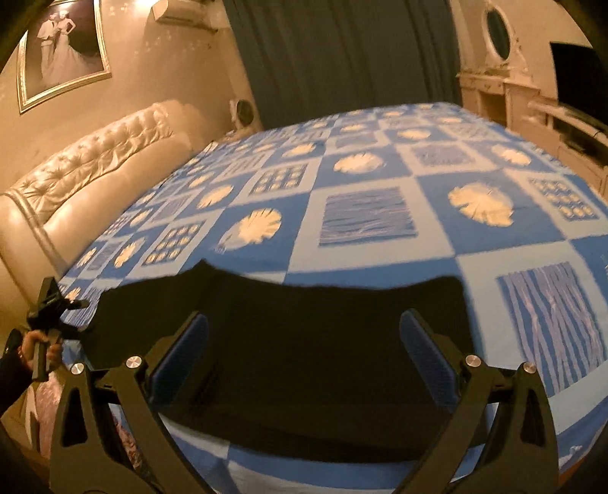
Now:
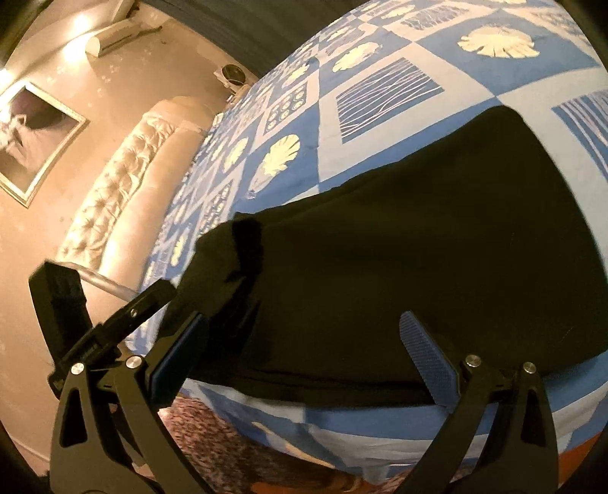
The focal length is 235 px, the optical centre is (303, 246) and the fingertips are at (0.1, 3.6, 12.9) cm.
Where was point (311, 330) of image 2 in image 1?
[253, 388]
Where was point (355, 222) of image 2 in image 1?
[312, 323]
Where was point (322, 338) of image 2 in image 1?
[261, 397]
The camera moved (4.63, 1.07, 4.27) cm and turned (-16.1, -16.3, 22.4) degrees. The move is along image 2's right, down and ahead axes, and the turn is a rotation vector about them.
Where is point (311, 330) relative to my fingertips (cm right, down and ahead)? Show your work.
Match in image 1: (253, 388)
Lens distortion: large, but it has little effect on this depth
With the camera's turn undone = (253, 388) rotated by (16.1, 16.3, -22.4) degrees = (361, 306)
Parallax in x = 361 - 311 = 50 px
Pixels from centre = 361 - 303 = 58 px
Depth = (focal length * move right - pixels from centre * move ahead) / parallax = (235 * 4.63 - 58 * 4.27) / 50 = (1088.05 - 247.66) / 50 = 840.39 / 50 = 16.8 cm
Right of the camera: about 0.6 cm
Down from the camera: about 6.3 cm
Offset = (right, down, depth) - fingertips = (0.6, 6.3, 16.8) - (0.1, 3.6, 12.9) = (0.5, 2.7, 3.9) cm
Between the fingers? no
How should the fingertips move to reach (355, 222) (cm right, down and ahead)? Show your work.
Match in image 1: (312, 323)
Lens distortion: small
With the camera's turn undone = (312, 323) rotated by (16.1, 16.3, -22.4) degrees = (395, 236)
Parallax in x = 395 - 355 = 40 px
Pixels from centre = 395 - 303 = 92 px
Depth = (focal length * move right - pixels from centre * move ahead) / parallax = (235 * 4.63 - 92 * 4.27) / 40 = (1088.05 - 392.84) / 40 = 695.21 / 40 = 17.4 cm
Right of the camera = (x - centre x) * depth / focal length = (355 - 303) * 17.4 / 235 = 3.9 cm
Down from the camera = (y - centre y) * depth / focal length = (222 - 246) * 17.4 / 235 = -1.8 cm
Offset = (right, down, depth) - fingertips = (3.9, -1.8, 17.4) - (0.1, 3.6, 12.9) = (3.8, -5.4, 4.5) cm
Between the fingers? no
